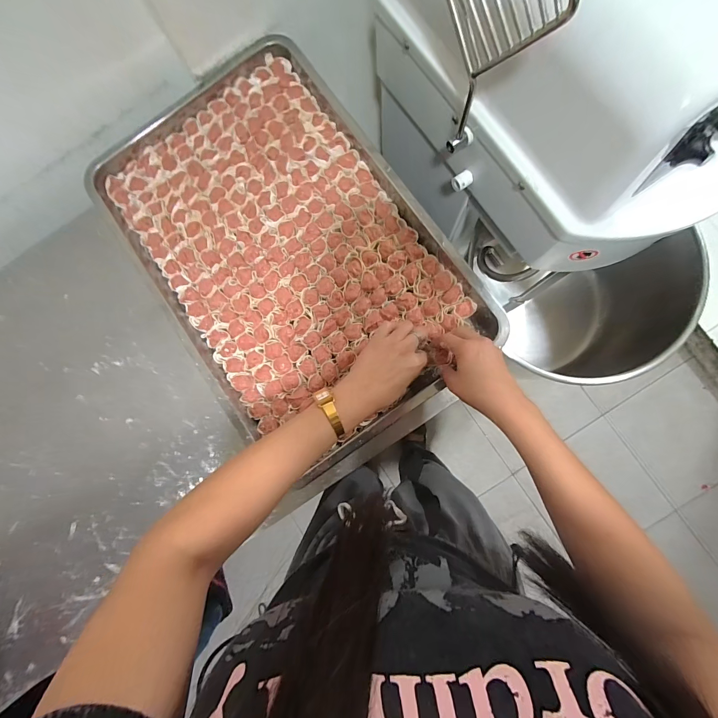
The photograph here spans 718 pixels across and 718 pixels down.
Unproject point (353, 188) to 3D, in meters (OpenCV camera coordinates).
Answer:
(-0.008, -0.254, 0.481)

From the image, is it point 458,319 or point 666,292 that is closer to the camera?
point 458,319

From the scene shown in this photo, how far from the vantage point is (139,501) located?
503 mm

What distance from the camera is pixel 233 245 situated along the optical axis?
0.492 m

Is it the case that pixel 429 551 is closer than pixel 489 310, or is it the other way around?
pixel 429 551

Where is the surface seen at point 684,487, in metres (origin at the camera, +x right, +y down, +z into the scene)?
(1.150, 0.454, 1.145)

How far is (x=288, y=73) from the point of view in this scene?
1.652ft

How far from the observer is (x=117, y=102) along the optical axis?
1.660 feet

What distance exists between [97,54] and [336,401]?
1.997ft

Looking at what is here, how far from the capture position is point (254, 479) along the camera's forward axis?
0.280m

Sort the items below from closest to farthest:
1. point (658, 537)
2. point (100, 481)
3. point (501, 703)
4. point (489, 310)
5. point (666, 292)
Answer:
point (501, 703)
point (489, 310)
point (100, 481)
point (666, 292)
point (658, 537)

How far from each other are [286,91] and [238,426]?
0.512 meters

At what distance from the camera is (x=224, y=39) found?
1.559ft

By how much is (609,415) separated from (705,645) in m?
1.204

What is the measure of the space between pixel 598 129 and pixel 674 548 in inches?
56.36

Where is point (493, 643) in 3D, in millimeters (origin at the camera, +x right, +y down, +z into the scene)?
(70, 148, 169)

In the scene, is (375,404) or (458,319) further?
(458,319)

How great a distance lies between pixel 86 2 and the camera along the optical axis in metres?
0.430

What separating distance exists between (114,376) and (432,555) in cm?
53.2

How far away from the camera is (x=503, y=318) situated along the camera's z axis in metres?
0.428

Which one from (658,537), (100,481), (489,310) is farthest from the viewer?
(658,537)

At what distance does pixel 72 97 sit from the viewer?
1.586 feet

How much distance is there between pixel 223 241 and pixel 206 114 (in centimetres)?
20.5
